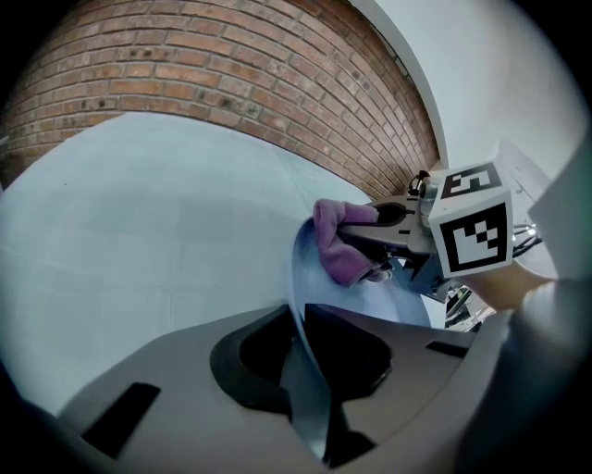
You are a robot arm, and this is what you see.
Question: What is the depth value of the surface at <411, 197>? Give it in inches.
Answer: Around 6.0 in.

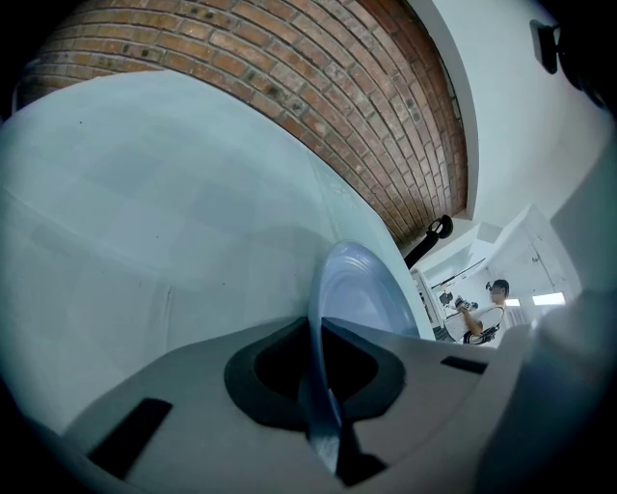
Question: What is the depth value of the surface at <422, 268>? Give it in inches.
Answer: Around 51.2 in.

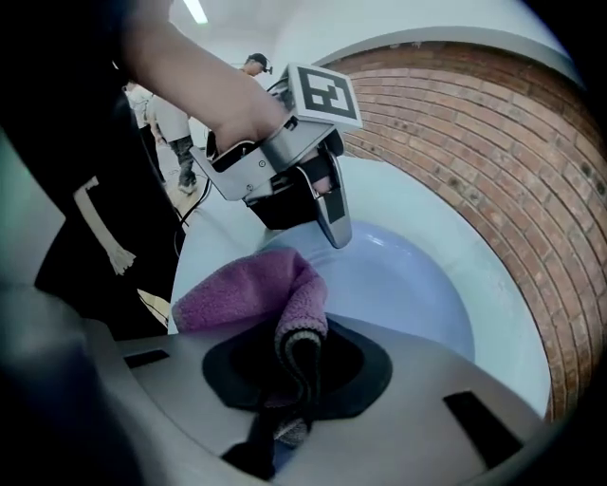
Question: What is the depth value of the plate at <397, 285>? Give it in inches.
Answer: Around 6.0 in.

